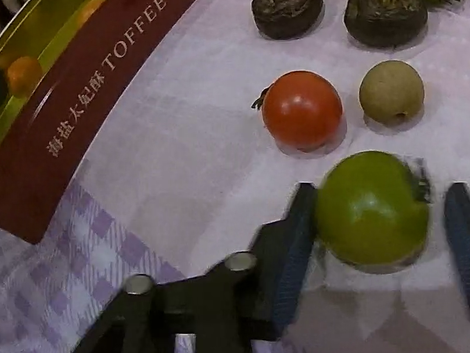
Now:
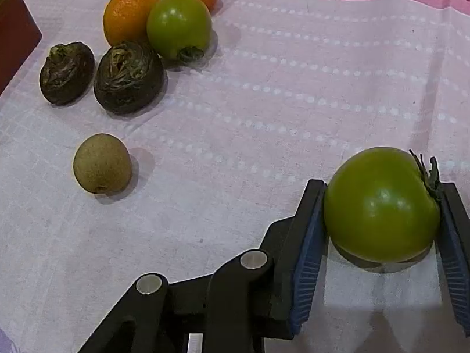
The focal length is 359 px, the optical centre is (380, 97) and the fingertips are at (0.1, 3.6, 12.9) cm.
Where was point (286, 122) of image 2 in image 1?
out of view
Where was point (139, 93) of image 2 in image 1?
[405, 28]
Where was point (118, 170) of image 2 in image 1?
[418, 97]
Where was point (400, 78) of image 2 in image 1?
out of view
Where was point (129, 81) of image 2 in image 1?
[404, 13]
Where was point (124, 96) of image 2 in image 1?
[390, 29]
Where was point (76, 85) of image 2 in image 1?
[307, 17]
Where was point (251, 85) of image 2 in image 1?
out of view
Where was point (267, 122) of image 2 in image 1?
out of view
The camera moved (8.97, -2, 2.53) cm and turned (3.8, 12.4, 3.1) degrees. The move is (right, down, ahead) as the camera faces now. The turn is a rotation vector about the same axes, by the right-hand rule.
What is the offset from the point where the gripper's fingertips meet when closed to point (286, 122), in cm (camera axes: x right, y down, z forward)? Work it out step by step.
Same point in image 1: out of view, so can't triangulate
Depth by eye ≈ 14.8 cm
Right of the camera = (x − centre x) × depth ÷ focal length = (286 − 380) × 14.8 ÷ 359 = -3.9 cm
Down from the camera = (y − centre y) × depth ÷ focal length = (122 − 97) × 14.8 ÷ 359 = 1.0 cm
Offset = (right, down, depth) − fingertips = (-3.9, 1.0, 14.8) − (0.1, 3.6, 12.9) = (-4.0, -2.6, 1.9) cm
Between the fingers? no
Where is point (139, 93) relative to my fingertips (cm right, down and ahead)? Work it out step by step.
Same point in image 1: (405, 28)
Lens distortion: too large to triangulate
Depth by eye ≈ 14.0 cm
Right of the camera ≈ -11.2 cm
Down from the camera ≈ -0.2 cm
Offset = (right, down, depth) − fingertips = (-11.2, -0.2, 14.0) − (0.1, 3.6, 12.9) = (-11.3, -3.8, 1.1) cm
Between the fingers? no
